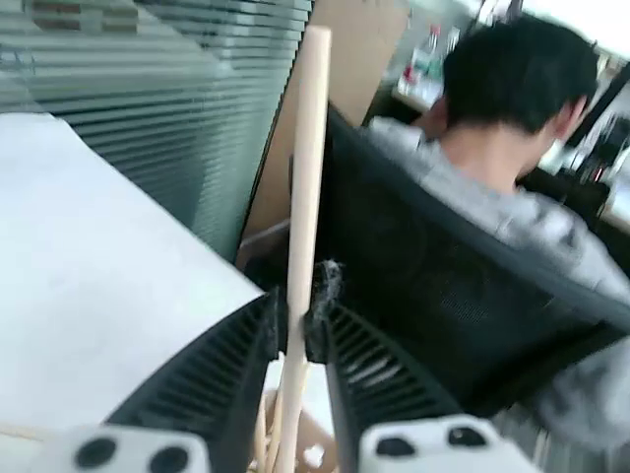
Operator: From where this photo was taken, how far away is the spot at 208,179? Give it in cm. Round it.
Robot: 111 cm
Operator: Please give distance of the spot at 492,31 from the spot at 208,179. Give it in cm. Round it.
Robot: 75 cm
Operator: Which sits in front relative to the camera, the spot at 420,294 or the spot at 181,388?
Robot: the spot at 181,388
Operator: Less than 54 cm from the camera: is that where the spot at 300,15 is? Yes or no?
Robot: no
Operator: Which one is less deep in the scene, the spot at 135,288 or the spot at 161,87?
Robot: the spot at 135,288
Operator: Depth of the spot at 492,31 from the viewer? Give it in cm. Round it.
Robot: 55 cm
